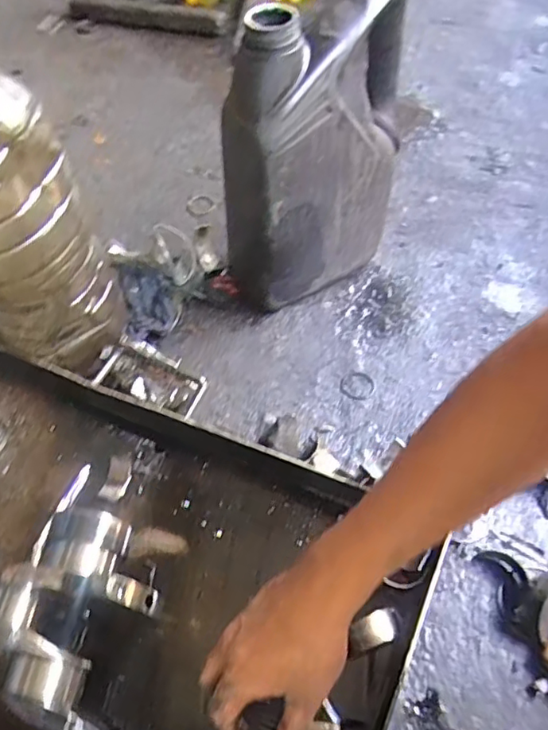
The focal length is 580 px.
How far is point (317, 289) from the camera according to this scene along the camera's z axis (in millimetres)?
828

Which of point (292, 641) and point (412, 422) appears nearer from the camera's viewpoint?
point (292, 641)

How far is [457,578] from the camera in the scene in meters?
0.598

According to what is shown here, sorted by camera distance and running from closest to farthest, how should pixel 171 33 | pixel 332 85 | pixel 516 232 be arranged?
pixel 332 85 → pixel 516 232 → pixel 171 33

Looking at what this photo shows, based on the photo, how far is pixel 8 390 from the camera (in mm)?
734

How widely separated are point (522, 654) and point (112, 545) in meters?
0.407

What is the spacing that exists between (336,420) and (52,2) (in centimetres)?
125.6

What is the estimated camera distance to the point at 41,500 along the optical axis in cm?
62.6

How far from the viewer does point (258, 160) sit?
0.625 meters

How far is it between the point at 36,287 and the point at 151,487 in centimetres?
24.9

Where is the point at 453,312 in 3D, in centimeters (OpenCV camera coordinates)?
(23.9, -6.8, 81.3)

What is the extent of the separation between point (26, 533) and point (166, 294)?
1.177 ft

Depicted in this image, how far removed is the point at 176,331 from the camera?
78.8cm

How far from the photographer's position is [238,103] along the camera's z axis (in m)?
0.592

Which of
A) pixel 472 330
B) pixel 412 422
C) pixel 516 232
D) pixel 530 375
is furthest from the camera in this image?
pixel 516 232

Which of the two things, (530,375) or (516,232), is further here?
(516,232)

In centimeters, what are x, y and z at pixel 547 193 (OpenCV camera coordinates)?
(40.8, -25.4, 94.3)

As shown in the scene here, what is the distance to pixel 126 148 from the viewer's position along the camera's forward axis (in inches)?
40.83

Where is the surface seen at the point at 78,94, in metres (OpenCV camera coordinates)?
(-0.382, -0.520, 1.141)

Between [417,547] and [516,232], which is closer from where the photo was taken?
[417,547]

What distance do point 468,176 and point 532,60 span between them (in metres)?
0.361

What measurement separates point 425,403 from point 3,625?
1.716 feet

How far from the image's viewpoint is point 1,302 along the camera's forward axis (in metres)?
0.608
